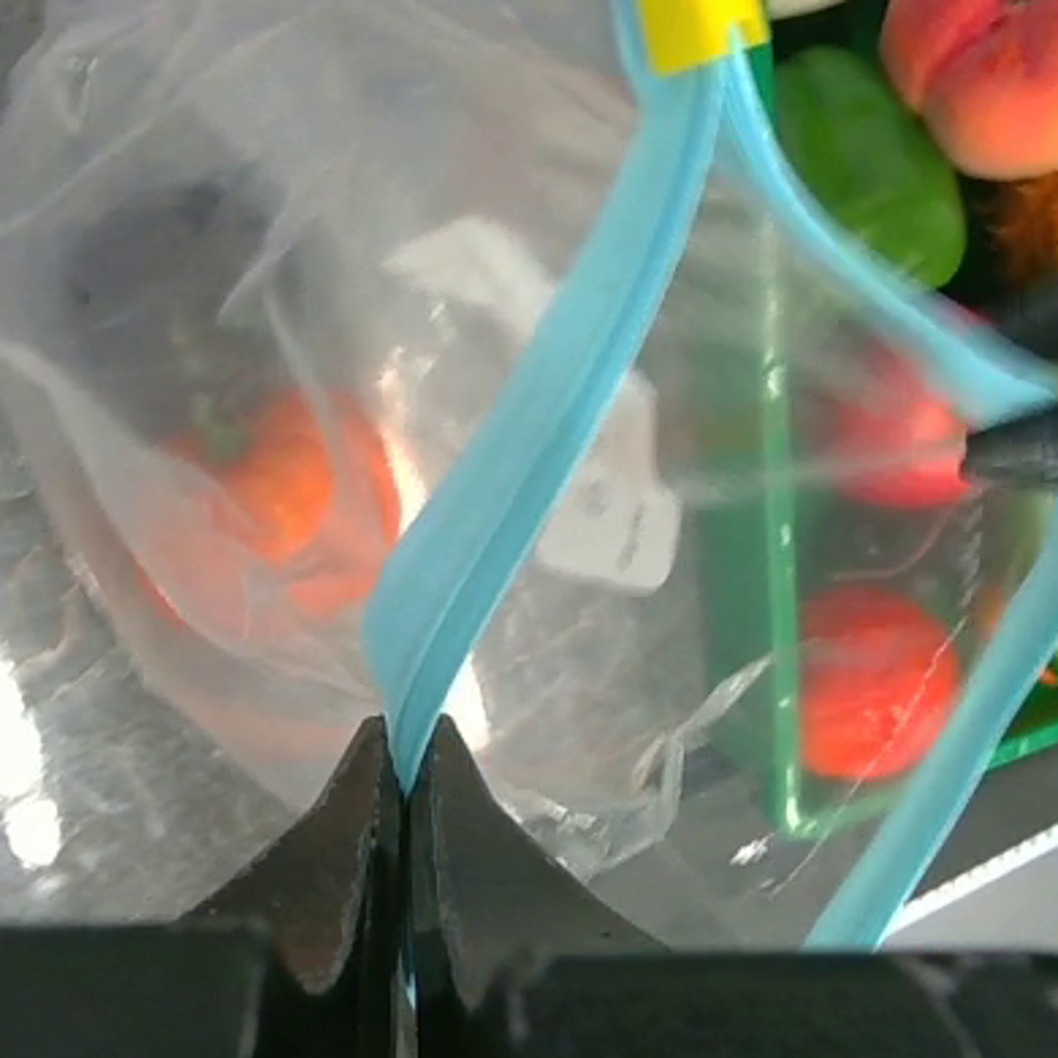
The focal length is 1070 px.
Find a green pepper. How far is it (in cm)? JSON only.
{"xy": [858, 147], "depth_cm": 33.9}
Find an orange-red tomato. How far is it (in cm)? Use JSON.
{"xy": [877, 657], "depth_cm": 40.4}
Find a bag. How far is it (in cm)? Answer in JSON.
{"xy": [438, 354], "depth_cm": 33.6}
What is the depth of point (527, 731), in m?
0.417
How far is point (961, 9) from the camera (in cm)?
32.0
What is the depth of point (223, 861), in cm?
39.5
